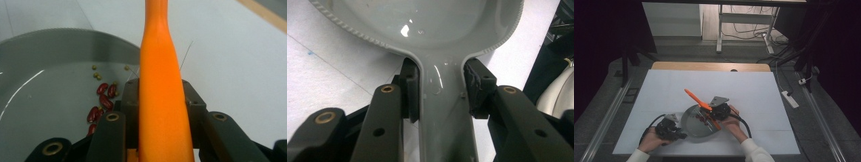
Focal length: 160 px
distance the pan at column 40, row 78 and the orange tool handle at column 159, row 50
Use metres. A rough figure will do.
0.13
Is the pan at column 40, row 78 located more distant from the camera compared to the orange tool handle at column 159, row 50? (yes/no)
yes
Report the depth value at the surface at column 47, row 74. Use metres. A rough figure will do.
0.17
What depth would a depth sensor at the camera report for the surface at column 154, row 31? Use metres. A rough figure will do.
0.11
